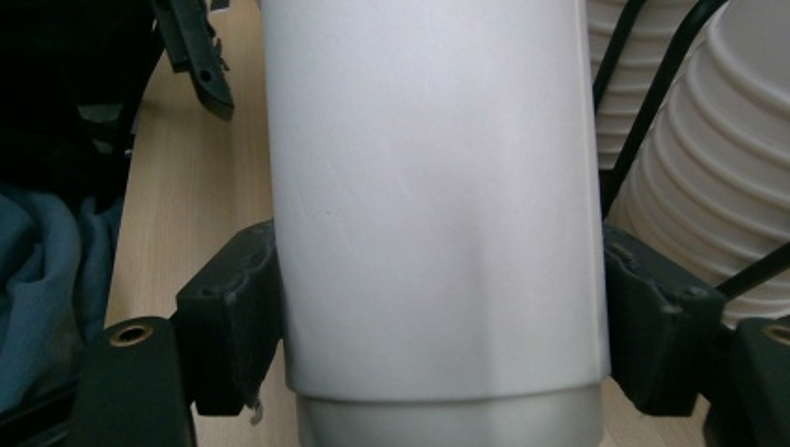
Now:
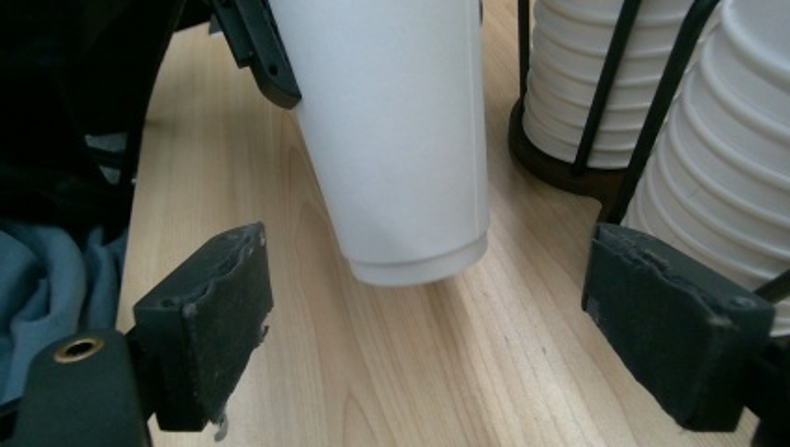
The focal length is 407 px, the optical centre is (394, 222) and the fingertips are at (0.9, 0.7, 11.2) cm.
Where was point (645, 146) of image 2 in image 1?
[631, 150]
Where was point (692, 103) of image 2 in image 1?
[676, 112]
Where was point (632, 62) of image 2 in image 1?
[626, 70]
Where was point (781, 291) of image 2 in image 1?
[741, 286]
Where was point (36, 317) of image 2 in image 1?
[32, 279]
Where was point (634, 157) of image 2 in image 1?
[619, 160]
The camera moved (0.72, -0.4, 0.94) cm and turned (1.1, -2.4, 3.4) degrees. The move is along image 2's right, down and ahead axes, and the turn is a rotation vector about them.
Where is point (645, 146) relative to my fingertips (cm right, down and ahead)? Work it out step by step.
Match in image 1: (631, 150)
Lens distortion: small
Corrected for the turn = (631, 150) rotated by (-1.1, 2.4, -3.4) degrees = (649, 142)
Disparity in x = 649 − 645 = 4 px, too small to triangulate
Estimated depth ≈ 17.1 cm
Right of the camera ≈ 10.7 cm
Down from the camera ≈ -3.3 cm
Offset = (right, down, depth) − fingertips = (10.7, -3.3, 17.1) − (0.9, 0.7, 11.2) = (9.8, -4.0, 5.9) cm
Between the fingers? no
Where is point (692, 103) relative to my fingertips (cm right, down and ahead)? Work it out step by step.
Match in image 1: (676, 112)
Lens distortion: small
Corrected for the turn = (676, 112) rotated by (-1.1, 2.4, -3.4) degrees = (693, 100)
Disparity in y = 100 − 103 = -3 px, too small to triangulate
Estimated depth ≈ 13.4 cm
Right of the camera = (x − centre x) × depth ÷ focal length = (692 − 394) × 13.4 ÷ 407 = 9.8 cm
Down from the camera = (y − centre y) × depth ÷ focal length = (103 − 222) × 13.4 ÷ 407 = -3.9 cm
Offset = (right, down, depth) − fingertips = (9.8, -3.9, 13.4) − (0.9, 0.7, 11.2) = (8.9, -4.6, 2.2) cm
Between the fingers? no
